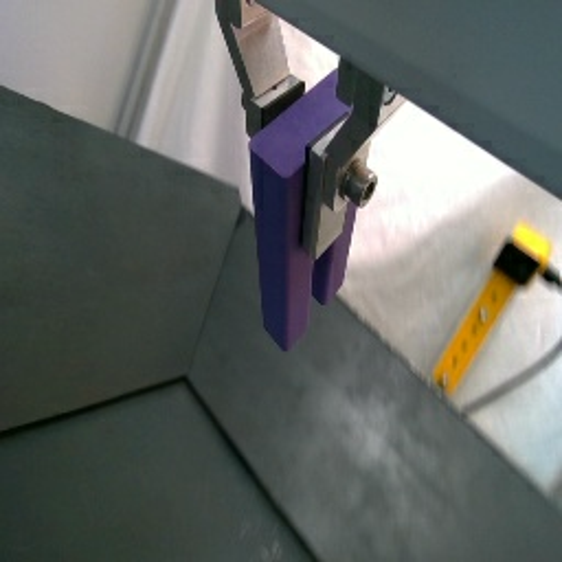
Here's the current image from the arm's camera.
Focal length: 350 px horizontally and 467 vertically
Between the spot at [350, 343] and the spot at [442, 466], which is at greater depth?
The spot at [350, 343].

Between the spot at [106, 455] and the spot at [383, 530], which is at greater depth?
The spot at [383, 530].

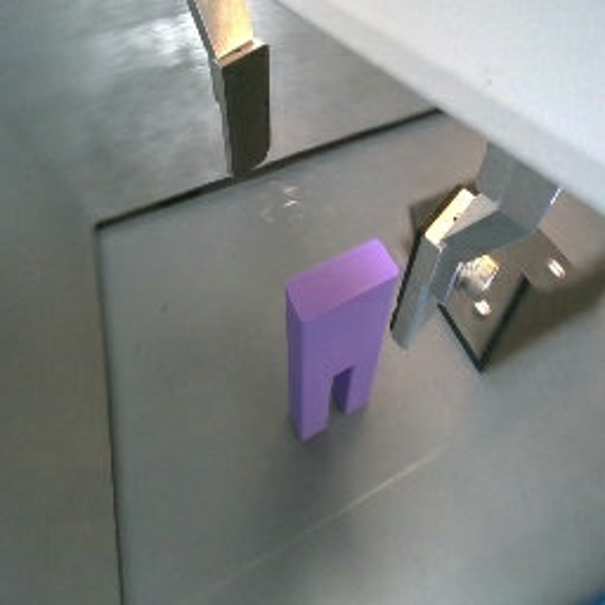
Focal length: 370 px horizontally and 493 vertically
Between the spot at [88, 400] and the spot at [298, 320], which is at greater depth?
The spot at [88, 400].

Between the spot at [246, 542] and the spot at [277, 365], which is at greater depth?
The spot at [277, 365].

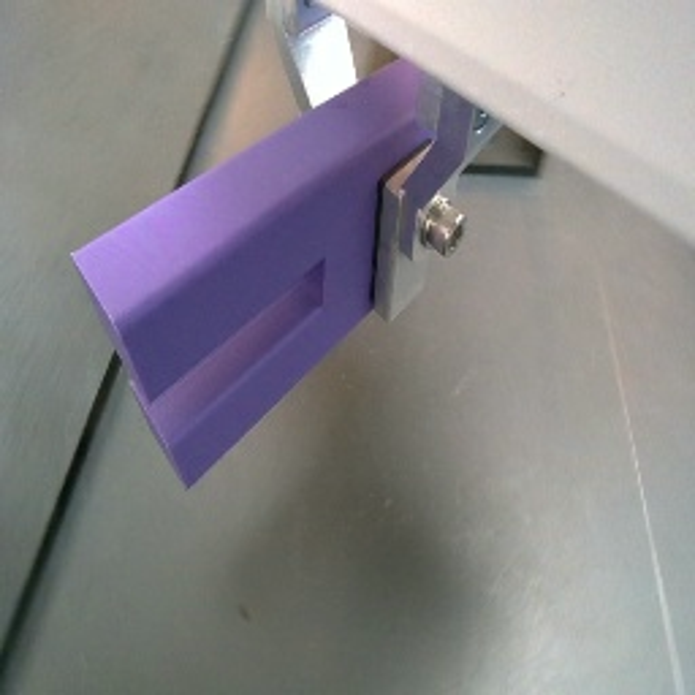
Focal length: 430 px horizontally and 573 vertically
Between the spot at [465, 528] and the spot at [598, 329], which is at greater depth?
The spot at [598, 329].

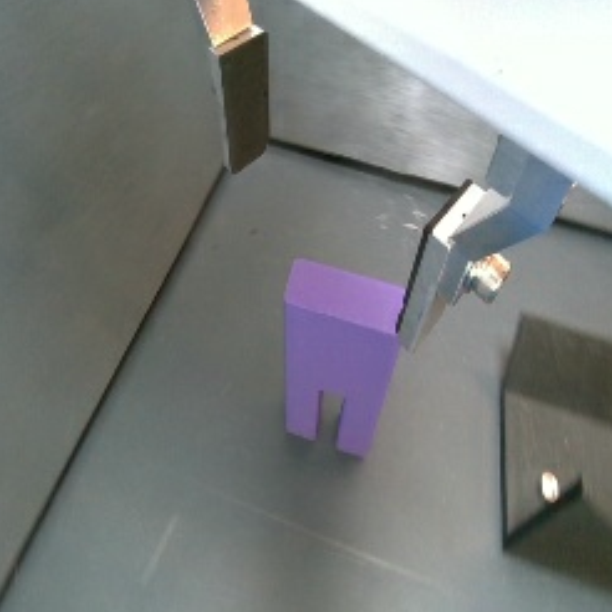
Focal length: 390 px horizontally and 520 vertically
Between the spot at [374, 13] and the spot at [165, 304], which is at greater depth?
The spot at [165, 304].

